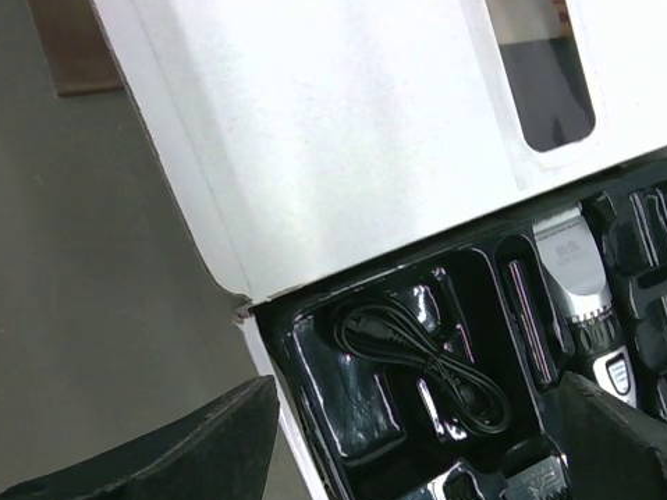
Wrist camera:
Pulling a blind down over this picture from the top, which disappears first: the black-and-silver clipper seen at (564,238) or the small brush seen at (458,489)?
The black-and-silver clipper.
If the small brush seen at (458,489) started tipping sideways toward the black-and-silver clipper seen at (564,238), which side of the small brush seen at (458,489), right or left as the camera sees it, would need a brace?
Right.
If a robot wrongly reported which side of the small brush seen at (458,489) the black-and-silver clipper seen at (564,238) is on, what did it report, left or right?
Left.
